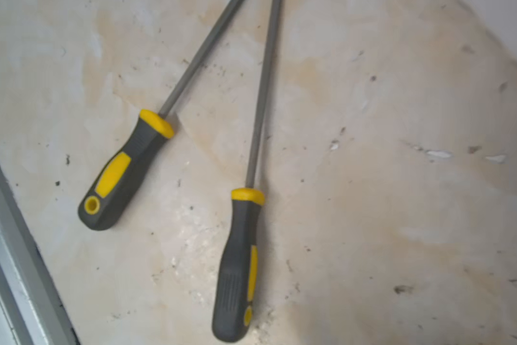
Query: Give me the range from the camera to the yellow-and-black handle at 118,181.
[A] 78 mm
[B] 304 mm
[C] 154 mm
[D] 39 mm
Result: [C] 154 mm
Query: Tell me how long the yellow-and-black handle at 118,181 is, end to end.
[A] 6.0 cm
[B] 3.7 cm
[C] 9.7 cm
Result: [A] 6.0 cm
